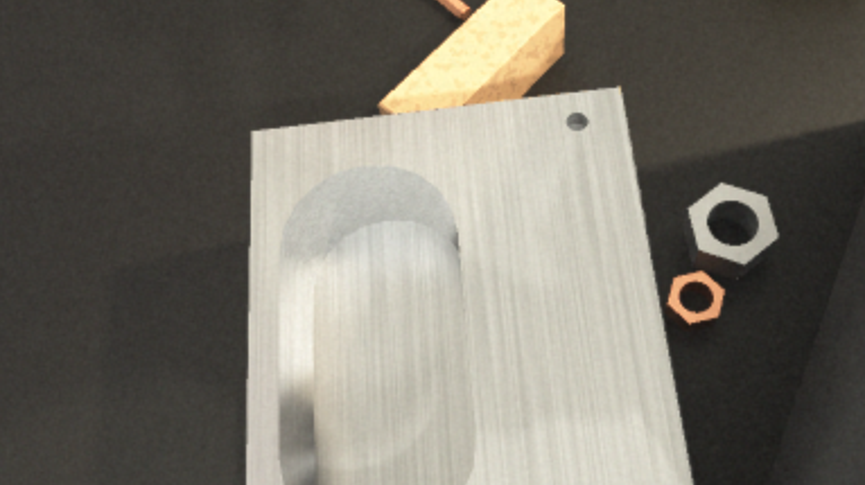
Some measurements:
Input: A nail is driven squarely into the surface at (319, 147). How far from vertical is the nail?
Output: about 0°
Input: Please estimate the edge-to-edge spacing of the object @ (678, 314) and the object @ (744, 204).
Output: about 0.4 centimeters
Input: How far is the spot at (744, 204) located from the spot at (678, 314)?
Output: about 4.3 centimeters
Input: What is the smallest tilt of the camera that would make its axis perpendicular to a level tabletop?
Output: about 26°
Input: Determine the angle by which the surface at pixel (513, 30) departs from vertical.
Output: about 89°
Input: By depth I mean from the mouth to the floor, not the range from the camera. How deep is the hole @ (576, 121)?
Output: about 0.6 centimeters
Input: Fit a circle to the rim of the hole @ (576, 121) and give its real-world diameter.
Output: about 0.6 centimeters
